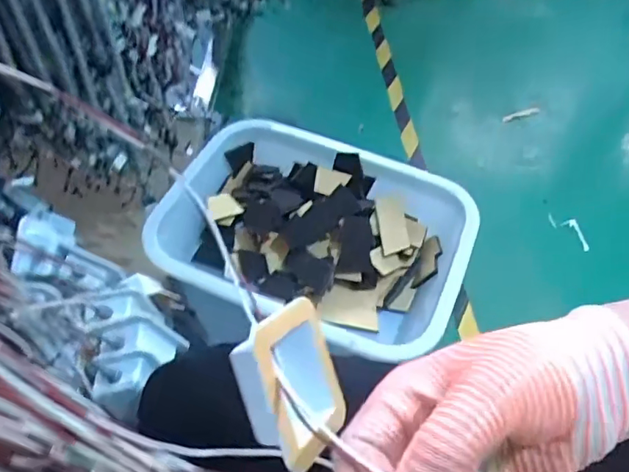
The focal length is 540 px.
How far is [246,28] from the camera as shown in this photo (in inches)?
45.95

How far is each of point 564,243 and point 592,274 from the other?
20.7 centimetres

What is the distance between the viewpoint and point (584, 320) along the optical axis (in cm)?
24.2

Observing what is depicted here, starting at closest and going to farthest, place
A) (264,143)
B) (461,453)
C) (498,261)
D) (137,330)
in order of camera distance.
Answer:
(461,453) < (137,330) < (264,143) < (498,261)

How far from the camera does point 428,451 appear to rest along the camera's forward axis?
18.4cm

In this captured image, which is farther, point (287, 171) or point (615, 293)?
point (615, 293)

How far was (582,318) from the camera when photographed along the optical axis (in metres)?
0.243

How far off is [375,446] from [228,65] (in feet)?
3.864

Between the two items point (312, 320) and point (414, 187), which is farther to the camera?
point (414, 187)

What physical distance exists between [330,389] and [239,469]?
7.7cm

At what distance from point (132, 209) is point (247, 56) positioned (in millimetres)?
475

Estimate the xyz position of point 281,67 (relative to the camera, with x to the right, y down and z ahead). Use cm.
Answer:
(-8.3, -42.0, 133.6)

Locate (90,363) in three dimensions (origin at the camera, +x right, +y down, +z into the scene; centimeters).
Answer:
(-18.4, 10.5, 44.2)

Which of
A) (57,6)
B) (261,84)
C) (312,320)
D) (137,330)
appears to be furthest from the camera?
(261,84)

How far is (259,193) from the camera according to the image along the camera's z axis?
63.6 cm

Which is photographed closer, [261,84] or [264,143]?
[264,143]

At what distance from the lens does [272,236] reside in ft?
2.068

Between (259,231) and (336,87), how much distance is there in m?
0.942

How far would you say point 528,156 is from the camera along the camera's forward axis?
1580mm

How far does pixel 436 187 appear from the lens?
0.613 meters

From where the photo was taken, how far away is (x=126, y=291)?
47.5cm

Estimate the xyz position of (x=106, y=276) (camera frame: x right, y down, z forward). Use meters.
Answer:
(-0.190, 0.037, 0.492)

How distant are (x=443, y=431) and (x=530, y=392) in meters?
0.037
